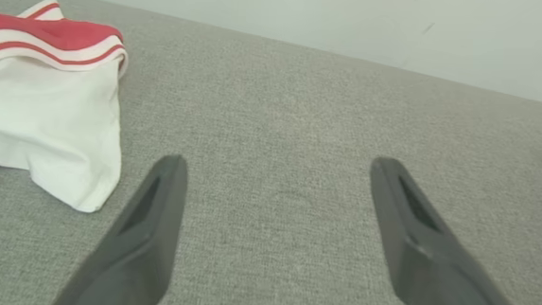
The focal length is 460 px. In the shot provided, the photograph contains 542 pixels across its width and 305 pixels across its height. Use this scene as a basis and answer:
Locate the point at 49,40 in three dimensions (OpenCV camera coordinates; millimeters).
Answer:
(-127, -65, 257)

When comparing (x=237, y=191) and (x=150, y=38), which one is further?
(x=150, y=38)

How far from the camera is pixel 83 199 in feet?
0.679

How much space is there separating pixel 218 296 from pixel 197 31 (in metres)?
0.283

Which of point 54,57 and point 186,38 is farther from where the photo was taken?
point 186,38

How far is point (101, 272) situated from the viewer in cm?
7.5

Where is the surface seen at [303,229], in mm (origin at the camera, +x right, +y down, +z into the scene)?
(16, 38, 229)

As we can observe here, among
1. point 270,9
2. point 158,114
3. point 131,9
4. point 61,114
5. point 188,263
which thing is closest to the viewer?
point 188,263

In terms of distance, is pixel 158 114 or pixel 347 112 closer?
pixel 158 114

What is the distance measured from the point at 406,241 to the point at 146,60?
29.1cm

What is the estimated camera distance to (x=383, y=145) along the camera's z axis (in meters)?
0.307

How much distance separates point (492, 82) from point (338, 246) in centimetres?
55.1

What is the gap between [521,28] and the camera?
0.627 meters

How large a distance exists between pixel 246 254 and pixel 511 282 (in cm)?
14.0

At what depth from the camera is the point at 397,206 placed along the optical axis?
8.7 cm

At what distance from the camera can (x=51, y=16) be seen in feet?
0.959

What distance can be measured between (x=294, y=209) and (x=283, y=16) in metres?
0.430

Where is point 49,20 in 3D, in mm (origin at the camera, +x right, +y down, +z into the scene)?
(-144, -86, 291)

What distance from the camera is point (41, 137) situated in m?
0.206

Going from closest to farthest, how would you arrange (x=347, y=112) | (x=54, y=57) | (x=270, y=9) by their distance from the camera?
1. (x=54, y=57)
2. (x=347, y=112)
3. (x=270, y=9)

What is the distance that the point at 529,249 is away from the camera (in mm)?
258

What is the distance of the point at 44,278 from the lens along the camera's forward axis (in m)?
0.181

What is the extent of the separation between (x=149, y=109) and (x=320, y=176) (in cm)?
11.2
